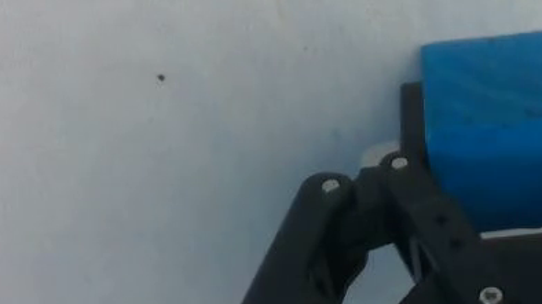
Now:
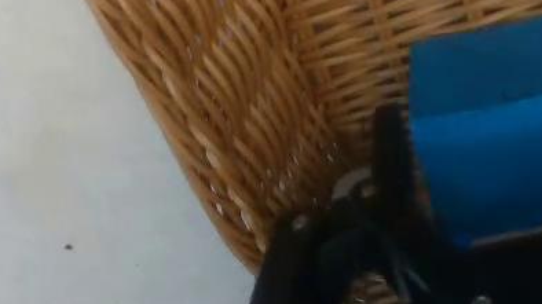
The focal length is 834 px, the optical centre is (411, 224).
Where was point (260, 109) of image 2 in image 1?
out of view
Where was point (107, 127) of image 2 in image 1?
out of view
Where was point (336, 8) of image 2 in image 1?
out of view
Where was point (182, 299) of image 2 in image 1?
out of view
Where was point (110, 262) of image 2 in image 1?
out of view
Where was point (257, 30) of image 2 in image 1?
out of view
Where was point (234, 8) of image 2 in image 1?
out of view
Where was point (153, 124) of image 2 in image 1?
out of view
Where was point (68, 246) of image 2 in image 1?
out of view
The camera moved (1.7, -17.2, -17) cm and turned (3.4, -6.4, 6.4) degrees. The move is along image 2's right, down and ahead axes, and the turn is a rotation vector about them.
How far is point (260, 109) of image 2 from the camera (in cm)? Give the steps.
Same point in image 1: out of view, so can't triangulate
Depth ≈ 26.4 cm
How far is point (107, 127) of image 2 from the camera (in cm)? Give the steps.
Same point in image 1: out of view, so can't triangulate
Depth ≈ 31.2 cm
